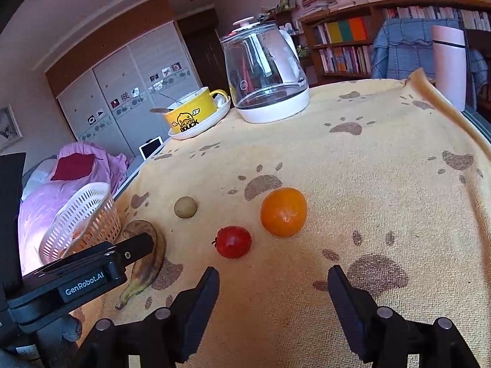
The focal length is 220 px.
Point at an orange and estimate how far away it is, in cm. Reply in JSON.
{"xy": [284, 207], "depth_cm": 16.8}
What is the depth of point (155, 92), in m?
2.768
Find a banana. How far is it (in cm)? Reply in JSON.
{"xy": [146, 268], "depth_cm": 18.4}
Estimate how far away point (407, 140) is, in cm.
22.4
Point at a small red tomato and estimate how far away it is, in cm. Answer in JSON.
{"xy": [232, 241], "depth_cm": 17.3}
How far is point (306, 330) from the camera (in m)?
0.125
